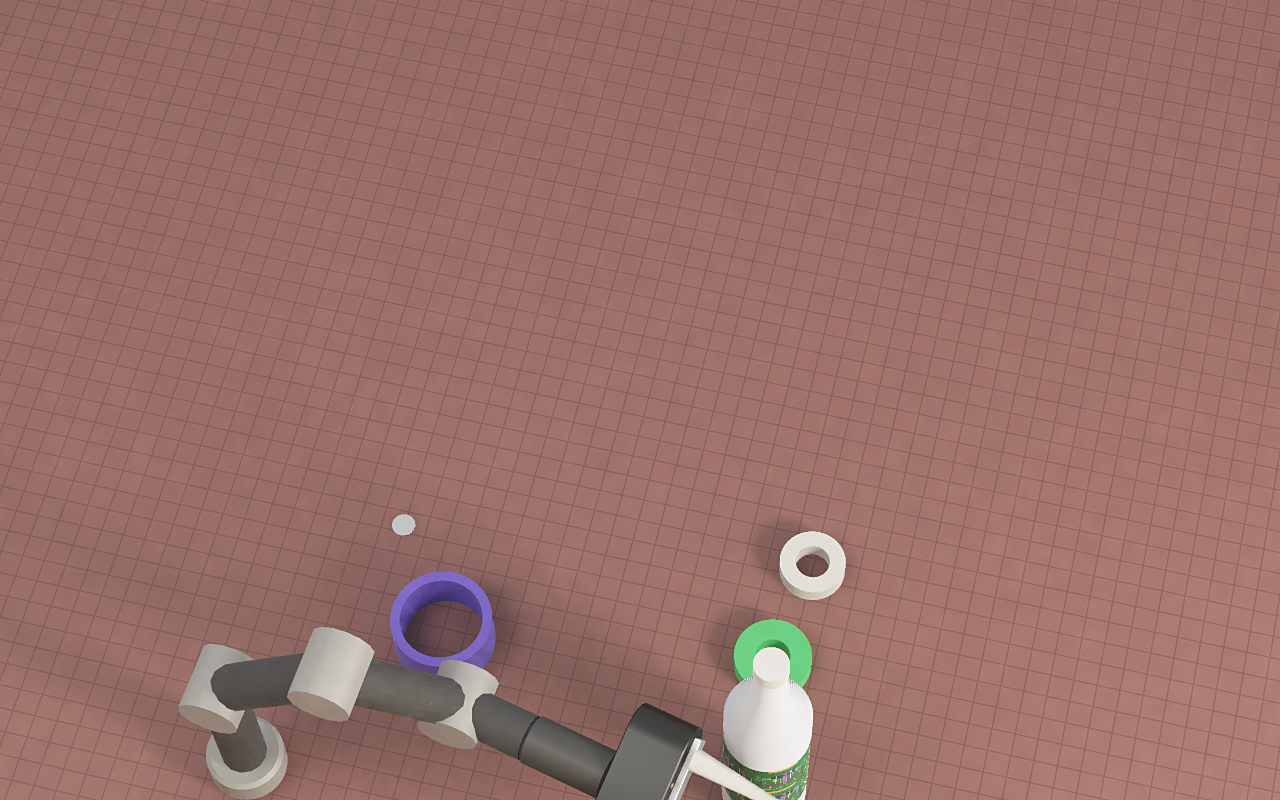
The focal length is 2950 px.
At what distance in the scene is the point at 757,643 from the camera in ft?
8.886

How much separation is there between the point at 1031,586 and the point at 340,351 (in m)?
0.704

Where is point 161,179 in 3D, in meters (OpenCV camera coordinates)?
(-0.481, -0.222, 2.967)

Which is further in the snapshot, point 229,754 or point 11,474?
point 11,474

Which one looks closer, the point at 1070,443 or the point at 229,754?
the point at 229,754

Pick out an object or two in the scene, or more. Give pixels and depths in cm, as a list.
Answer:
- bottle (768,729): 246.0 cm

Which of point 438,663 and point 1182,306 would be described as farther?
point 1182,306

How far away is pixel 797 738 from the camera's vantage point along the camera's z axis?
8.136ft

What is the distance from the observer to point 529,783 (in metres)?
2.671

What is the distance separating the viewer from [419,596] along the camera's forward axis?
2725 mm

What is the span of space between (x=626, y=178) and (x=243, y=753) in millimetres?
725

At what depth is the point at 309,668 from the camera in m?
2.367

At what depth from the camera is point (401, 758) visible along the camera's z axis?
2.684 meters

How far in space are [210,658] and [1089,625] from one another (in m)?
0.813

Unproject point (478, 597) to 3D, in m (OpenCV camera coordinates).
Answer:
(-0.148, 0.181, 2.702)

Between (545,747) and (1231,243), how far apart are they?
0.910 m

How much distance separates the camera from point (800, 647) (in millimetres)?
2706

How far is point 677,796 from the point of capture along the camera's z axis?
8.077ft
